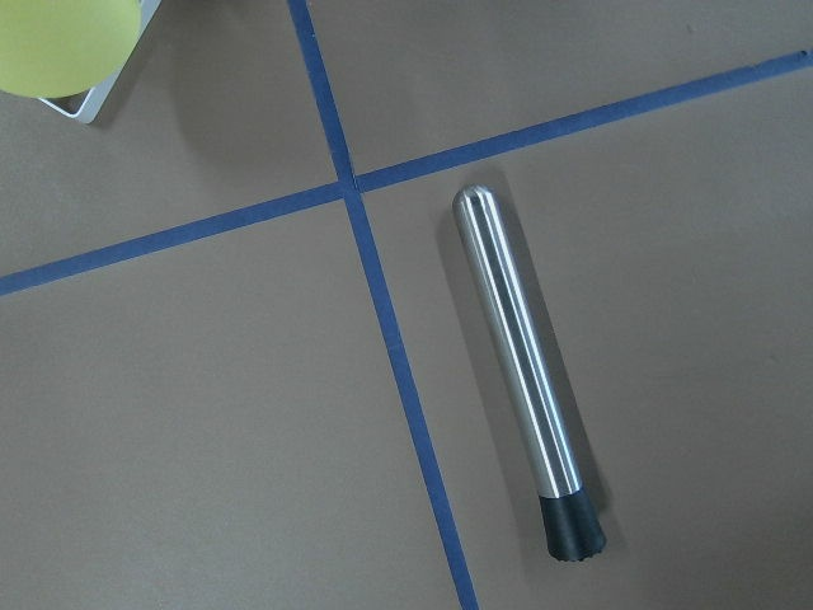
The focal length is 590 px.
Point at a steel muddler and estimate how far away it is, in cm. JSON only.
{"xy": [529, 381], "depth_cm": 31.9}
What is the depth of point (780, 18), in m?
0.326
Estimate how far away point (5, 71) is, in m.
0.228
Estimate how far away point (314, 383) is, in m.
0.335
